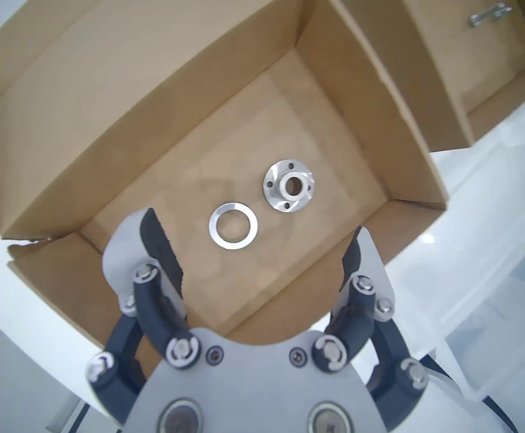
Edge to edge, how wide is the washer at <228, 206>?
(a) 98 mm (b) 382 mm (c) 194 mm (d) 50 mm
(d) 50 mm
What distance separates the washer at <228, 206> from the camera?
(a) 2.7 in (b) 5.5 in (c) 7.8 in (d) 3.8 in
(c) 7.8 in
